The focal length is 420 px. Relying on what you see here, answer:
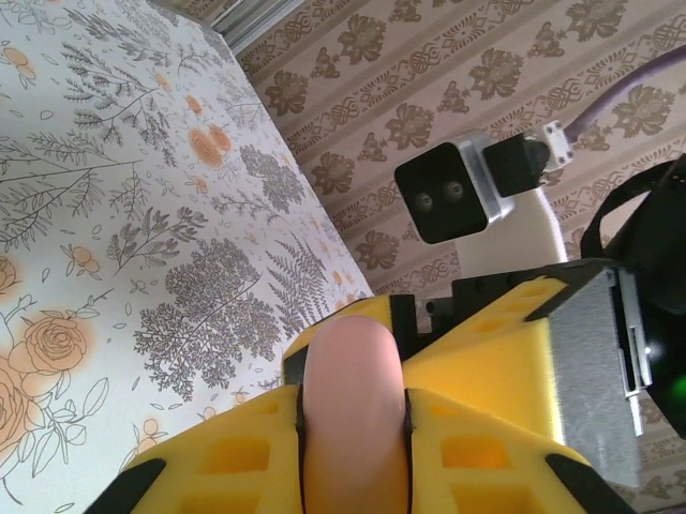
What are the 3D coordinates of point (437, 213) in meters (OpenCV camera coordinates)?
(0.041, -0.020, 0.190)

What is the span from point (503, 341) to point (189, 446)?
72 mm

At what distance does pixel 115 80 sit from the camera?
31.7cm

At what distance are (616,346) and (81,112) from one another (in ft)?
1.045

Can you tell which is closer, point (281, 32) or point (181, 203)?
point (181, 203)

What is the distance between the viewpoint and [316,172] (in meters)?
0.664

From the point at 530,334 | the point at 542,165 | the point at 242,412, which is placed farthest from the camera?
the point at 542,165

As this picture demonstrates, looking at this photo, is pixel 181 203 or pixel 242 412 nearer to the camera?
pixel 242 412

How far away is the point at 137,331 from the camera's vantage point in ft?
0.760

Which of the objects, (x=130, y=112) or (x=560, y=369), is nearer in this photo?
(x=560, y=369)

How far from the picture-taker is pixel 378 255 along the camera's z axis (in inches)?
26.62

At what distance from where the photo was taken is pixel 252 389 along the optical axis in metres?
0.292

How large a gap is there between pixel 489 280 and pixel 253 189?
316mm

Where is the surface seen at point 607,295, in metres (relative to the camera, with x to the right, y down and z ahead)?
(0.074, 0.011, 0.118)

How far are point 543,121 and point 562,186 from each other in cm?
9.5

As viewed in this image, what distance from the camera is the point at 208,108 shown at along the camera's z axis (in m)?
0.430

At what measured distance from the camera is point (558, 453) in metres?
0.062

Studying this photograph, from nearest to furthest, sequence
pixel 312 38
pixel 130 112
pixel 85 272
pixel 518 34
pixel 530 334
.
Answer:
pixel 530 334
pixel 85 272
pixel 130 112
pixel 518 34
pixel 312 38

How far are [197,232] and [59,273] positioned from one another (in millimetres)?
120

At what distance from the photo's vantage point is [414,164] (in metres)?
0.187

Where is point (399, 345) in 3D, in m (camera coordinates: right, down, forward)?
(0.024, 0.039, 0.188)

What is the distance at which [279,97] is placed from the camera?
2.122 feet

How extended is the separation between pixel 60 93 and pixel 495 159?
268mm
